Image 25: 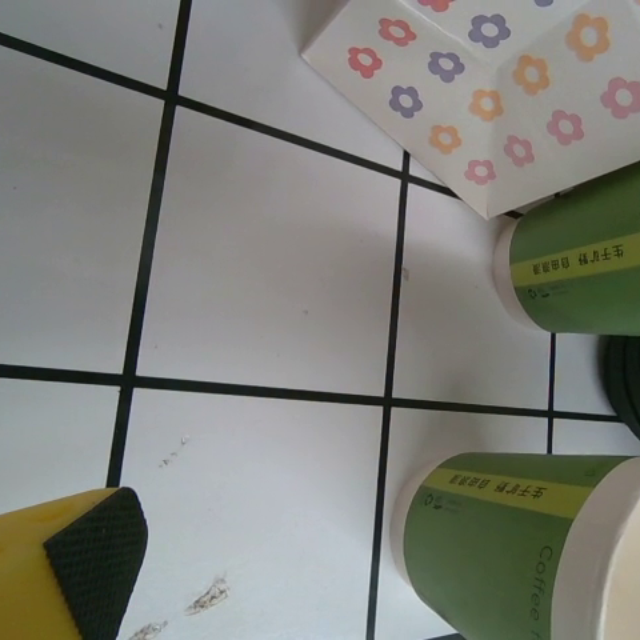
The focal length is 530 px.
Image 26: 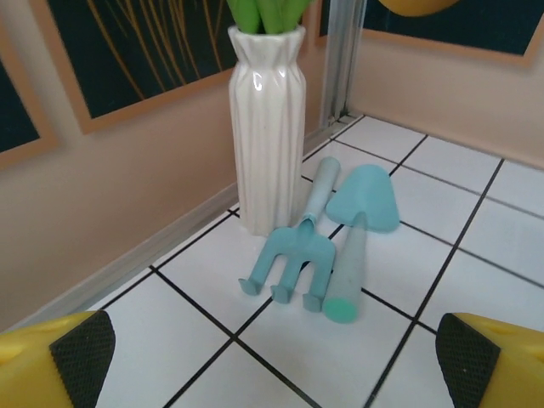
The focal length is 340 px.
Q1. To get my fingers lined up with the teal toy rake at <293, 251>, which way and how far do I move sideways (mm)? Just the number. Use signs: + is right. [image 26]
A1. 19

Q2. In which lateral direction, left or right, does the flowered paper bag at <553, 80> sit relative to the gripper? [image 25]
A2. right

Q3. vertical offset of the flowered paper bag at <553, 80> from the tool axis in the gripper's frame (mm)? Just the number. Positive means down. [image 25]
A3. -67

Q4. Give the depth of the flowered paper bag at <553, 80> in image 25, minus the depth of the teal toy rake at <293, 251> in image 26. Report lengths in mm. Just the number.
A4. -125

